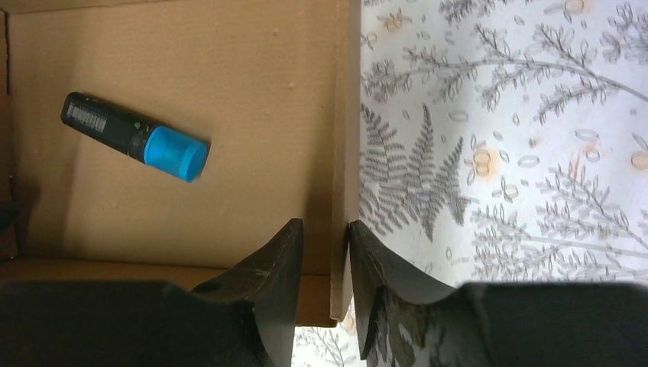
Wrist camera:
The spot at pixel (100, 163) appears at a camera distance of 22.8 cm.
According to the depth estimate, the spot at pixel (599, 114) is 17.5 cm from the camera.
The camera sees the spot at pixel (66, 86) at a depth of 23.2 cm.
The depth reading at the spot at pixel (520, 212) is 18.3 cm.
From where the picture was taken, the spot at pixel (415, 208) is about 19.3 cm away.
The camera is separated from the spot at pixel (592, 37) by 17.4 cm.
